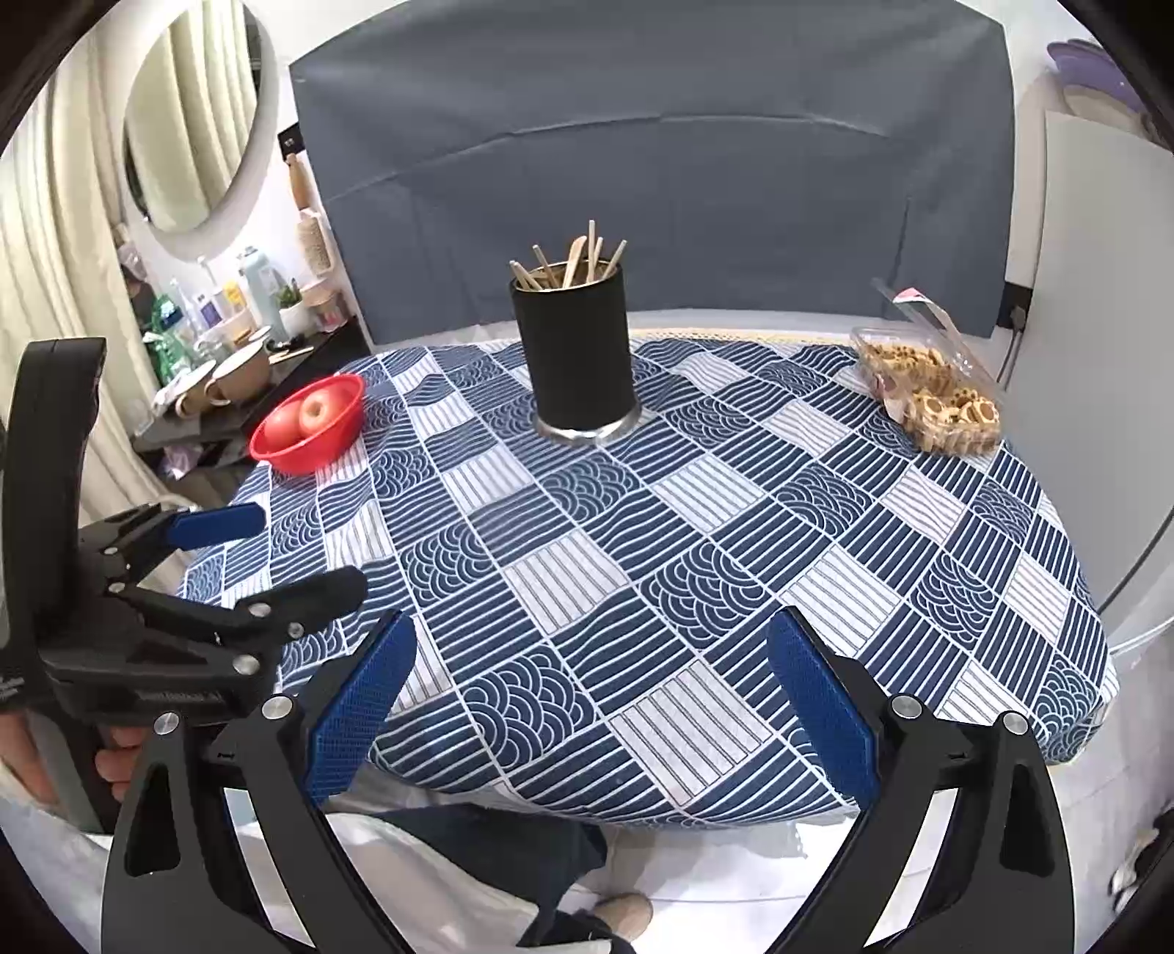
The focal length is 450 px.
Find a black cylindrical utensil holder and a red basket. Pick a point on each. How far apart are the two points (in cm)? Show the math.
Black cylindrical utensil holder: at (577, 329), depth ≈ 38.2 cm
Red basket: at (328, 445), depth ≈ 47.6 cm
Offset across the image ≈ 31.2 cm
Depth offset = 47.6 - 38.2 = 9.4 cm
Straight-line distance = sqrt(offset across the image^2 + depth offset^2) = sqrt(31.2^2 + 9.4^2) = 32.6 cm
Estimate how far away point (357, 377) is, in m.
0.539
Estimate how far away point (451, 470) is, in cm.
45.7
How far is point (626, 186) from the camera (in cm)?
53.6
